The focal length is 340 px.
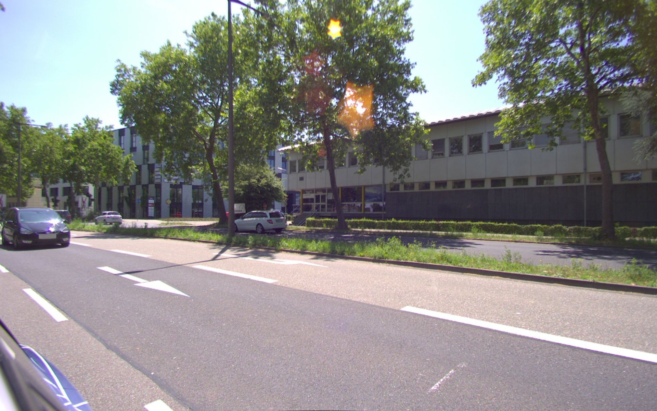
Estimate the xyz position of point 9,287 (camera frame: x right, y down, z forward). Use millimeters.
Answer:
(-6143, 1580, 6672)

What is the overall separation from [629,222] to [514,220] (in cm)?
630

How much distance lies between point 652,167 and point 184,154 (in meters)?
35.8

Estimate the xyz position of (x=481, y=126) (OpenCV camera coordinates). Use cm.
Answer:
(1215, -579, 2621)

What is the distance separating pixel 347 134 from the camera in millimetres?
20328

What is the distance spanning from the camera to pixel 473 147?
98.4ft

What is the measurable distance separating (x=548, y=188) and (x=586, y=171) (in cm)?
241

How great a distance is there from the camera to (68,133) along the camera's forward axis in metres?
55.9

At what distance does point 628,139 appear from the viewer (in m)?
20.5

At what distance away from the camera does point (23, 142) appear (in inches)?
1820

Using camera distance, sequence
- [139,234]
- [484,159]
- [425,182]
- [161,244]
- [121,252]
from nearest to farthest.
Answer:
[121,252]
[161,244]
[139,234]
[484,159]
[425,182]

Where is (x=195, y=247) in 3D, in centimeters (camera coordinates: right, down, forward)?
(-535, 174, 1431)

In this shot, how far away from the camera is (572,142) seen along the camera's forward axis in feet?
73.4

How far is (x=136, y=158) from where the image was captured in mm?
67091

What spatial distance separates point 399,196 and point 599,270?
2425 cm

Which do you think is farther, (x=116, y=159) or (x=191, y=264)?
(x=116, y=159)

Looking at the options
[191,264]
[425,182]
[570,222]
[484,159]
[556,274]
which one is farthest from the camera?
[425,182]

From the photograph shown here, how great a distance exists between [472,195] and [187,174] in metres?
27.2

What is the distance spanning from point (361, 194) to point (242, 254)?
27761 millimetres

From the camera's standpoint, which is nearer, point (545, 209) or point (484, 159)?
point (545, 209)

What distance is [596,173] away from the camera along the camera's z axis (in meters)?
21.9

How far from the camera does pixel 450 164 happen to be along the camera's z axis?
91.0 feet

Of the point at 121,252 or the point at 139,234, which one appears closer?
the point at 121,252
